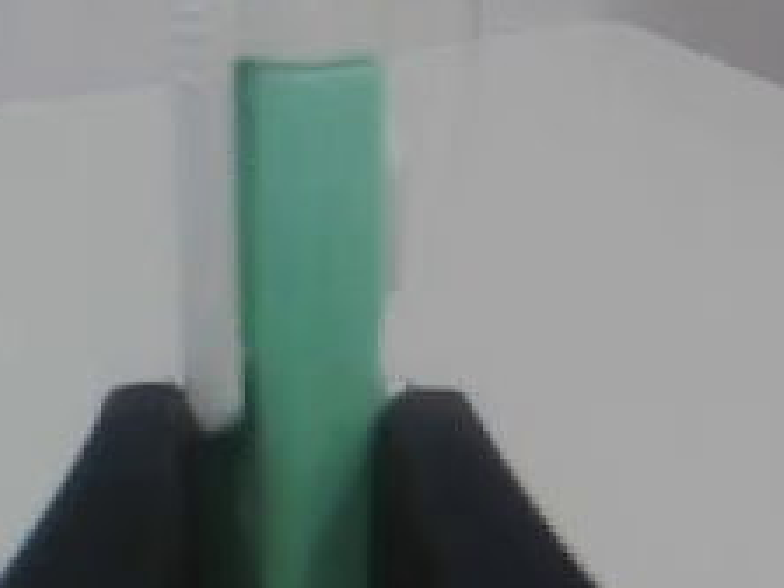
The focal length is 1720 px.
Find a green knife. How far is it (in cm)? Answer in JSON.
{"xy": [309, 442], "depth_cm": 11.3}
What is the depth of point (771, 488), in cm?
54.1
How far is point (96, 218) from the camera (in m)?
0.750
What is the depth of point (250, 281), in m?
0.113
